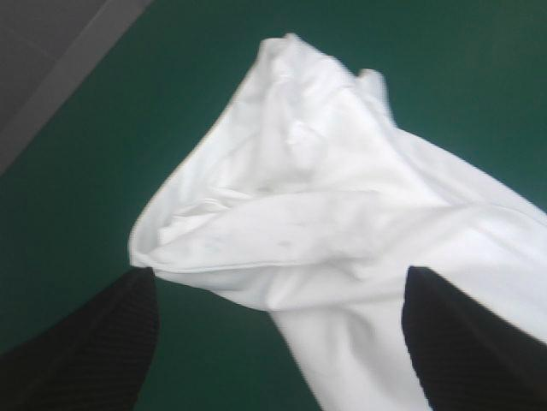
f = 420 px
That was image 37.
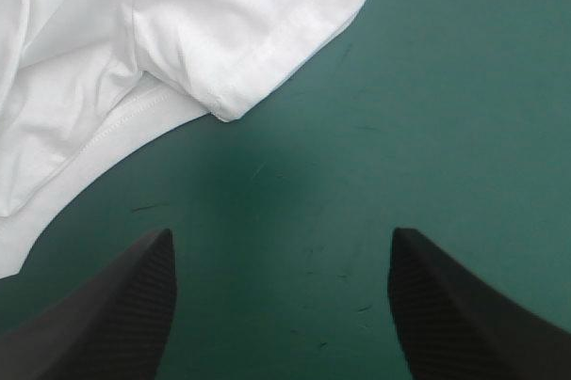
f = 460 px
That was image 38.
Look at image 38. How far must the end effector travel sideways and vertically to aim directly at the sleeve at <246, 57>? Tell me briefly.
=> The move is 1.7 centimetres to the left and 2.5 centimetres up.
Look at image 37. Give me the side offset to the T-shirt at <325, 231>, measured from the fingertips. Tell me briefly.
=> Roughly 3.3 centimetres to the right for the T-shirt at <325, 231>.
